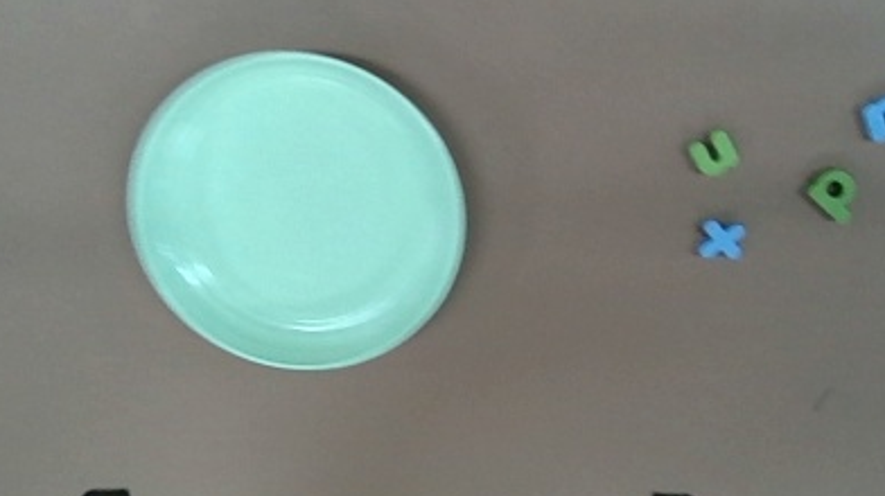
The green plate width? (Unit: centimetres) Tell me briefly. roughly 20.1cm
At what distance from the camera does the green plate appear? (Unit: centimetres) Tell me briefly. Looks like 54.3cm.
